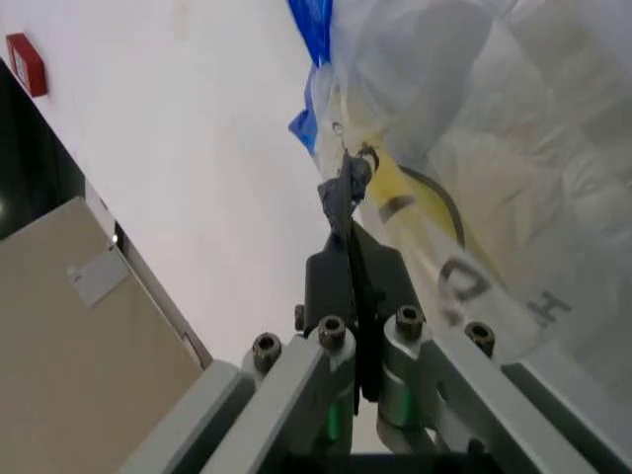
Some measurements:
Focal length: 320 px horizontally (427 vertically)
Roughly how far is point x=490, y=145 from the bag at x=474, y=148 in the actual scene? Report lengths in millimetres. Return JSON. Answer: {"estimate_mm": 15}
how far away is the bag at x=474, y=148 from the camera in this shot
Report lengths in millimetres. Return JSON. Answer: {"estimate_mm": 330}
distance from point x=132, y=408 to point x=25, y=52? Report lengths in millimetres. Return JSON. Answer: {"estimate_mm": 1582}
Of point x=138, y=48 and point x=25, y=52, which one is farther from the camera? Return JSON. Answer: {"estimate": "point x=25, y=52"}
Depth reading at point x=241, y=285? Report lengths in millimetres. Return JSON. Answer: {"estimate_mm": 701}
